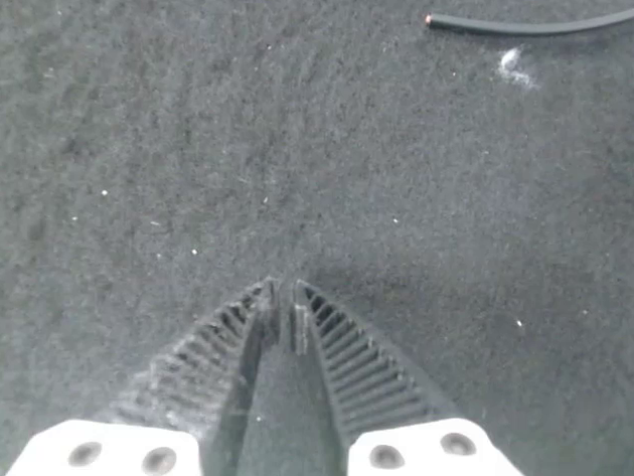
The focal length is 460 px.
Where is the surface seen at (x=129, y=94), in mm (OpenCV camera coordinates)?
(-58, -44, 140)

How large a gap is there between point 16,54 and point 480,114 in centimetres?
14.6

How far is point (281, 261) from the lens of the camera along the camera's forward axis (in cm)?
13.8

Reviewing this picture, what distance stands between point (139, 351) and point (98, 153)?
6.2cm

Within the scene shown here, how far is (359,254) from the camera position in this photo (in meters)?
0.14

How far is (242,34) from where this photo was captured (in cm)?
13.9

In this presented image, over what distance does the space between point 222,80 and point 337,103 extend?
0.04 metres

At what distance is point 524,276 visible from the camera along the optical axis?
138 millimetres

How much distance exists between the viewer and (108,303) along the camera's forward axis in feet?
0.45

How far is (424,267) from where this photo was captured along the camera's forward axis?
0.453 feet

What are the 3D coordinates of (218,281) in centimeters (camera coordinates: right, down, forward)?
(-3.0, 1.3, 13.8)

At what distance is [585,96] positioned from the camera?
13.7 centimetres

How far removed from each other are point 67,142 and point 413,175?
106mm

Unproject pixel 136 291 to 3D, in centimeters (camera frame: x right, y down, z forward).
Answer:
(-5.5, 1.6, 13.8)

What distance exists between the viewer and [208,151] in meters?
0.14

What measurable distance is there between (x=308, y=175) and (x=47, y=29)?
0.09m

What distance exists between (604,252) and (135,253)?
5.55 inches

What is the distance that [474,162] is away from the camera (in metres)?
0.14
